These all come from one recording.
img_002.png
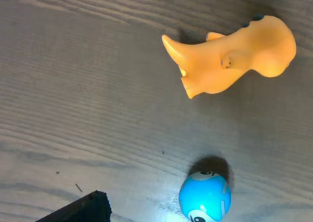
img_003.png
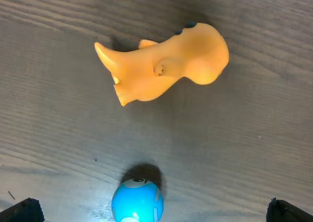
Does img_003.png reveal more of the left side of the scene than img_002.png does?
No

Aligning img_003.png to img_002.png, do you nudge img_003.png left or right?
Right

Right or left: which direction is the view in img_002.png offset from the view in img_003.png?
Left

